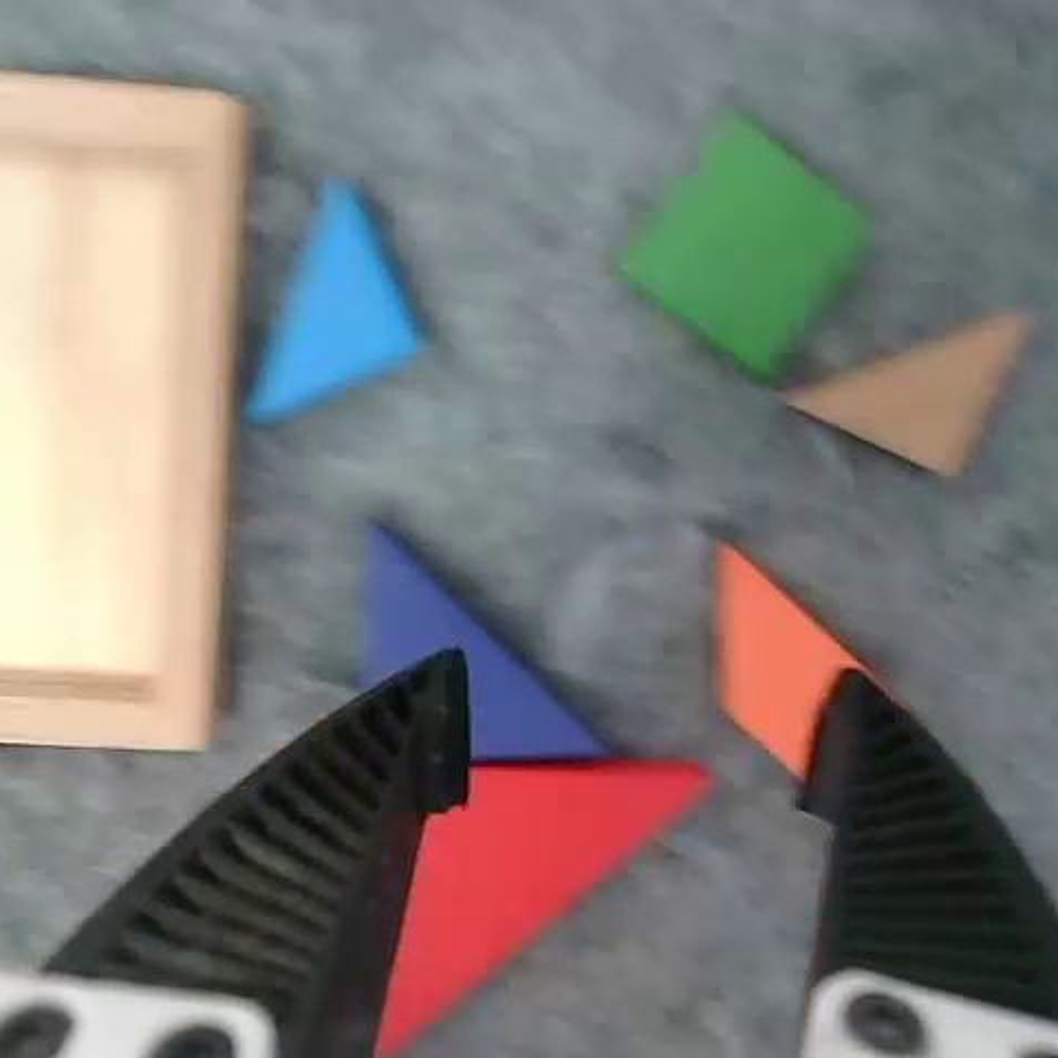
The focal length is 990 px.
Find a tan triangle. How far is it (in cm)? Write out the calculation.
Pixel: (922, 393)
Edges: (903, 352), (949, 474)
Size in pixels = √((949 - 903)² + (474 - 352)²) = 130 px
Actual size ≈ 2.7 cm
Depth = focal length × actual size / size in pixels = 990 × 2.7 / 130 = 20.6 cm
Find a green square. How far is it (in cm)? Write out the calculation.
Pixel: (743, 239)
Edges: (689, 325), (804, 166)
Size in pixels = √((804 - 689)² + (325 - 166)²) = 196 px
Actual size ≈ 3.7 cm
Depth = focal length × actual size / size in pixels = 990 × 3.7 / 196 = 18.7 cm
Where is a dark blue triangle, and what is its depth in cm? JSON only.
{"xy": [503, 710], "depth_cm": 20.1}
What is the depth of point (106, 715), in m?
0.194
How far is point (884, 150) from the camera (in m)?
0.199
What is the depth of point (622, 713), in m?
0.210
